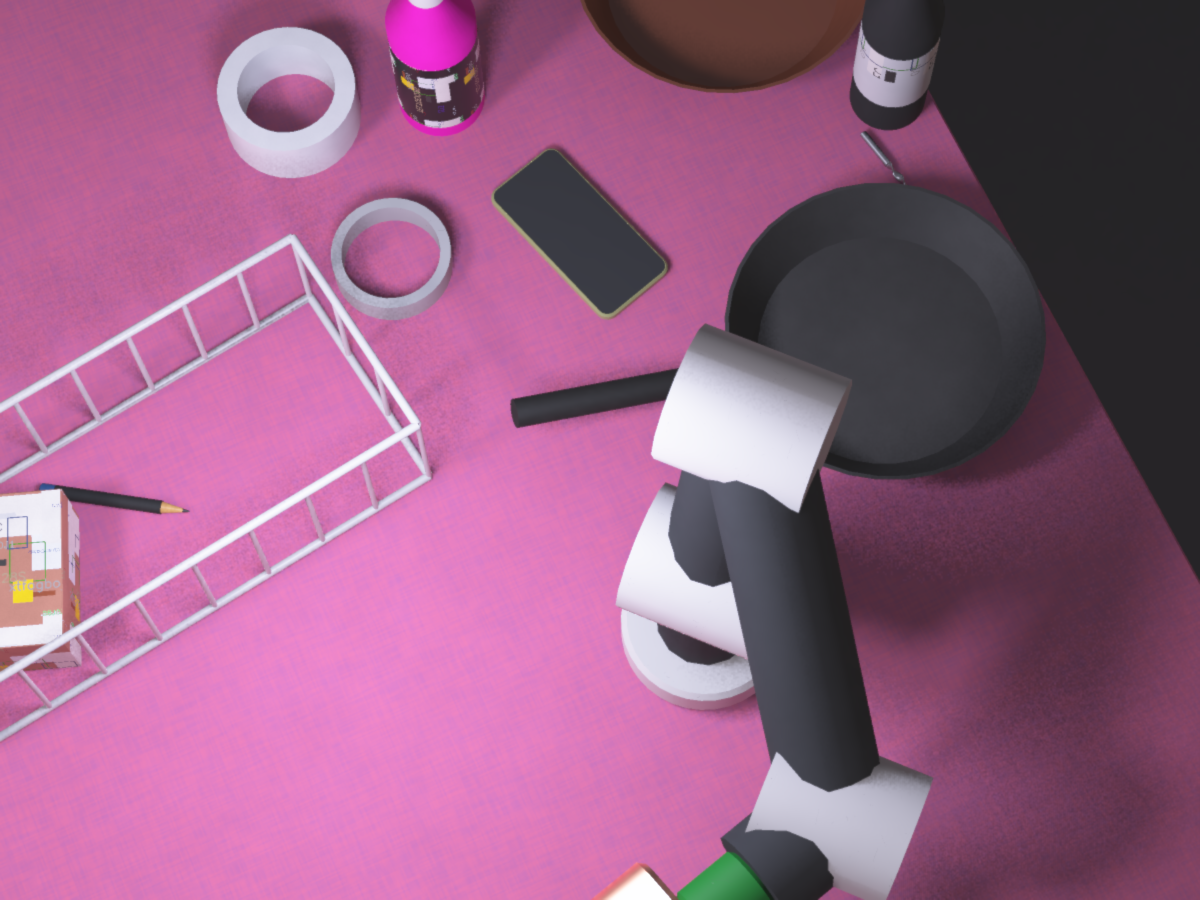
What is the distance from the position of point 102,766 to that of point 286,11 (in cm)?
62.6

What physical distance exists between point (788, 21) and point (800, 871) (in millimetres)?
735

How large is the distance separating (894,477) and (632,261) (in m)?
0.27

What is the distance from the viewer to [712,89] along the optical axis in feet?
6.58

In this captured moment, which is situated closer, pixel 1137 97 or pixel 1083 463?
pixel 1083 463

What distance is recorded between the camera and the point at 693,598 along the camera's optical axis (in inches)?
67.94

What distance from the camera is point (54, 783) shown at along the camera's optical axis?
1.87m

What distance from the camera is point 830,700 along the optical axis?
165.3 centimetres

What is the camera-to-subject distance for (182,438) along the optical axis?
1962 mm

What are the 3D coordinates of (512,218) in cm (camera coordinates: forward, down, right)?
(201.1, -17.9, -6.8)

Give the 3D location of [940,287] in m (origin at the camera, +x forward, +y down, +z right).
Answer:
(1.992, -0.125, 0.261)

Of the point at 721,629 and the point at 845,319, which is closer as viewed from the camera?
the point at 721,629

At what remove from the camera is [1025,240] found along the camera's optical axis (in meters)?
2.85

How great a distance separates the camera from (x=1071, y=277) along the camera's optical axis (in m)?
2.84

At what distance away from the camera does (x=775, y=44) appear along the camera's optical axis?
206.4 centimetres

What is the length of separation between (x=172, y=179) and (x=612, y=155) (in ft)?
1.13

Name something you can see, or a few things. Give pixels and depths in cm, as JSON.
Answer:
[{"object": "phone", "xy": [579, 233], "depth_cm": 200.6}]
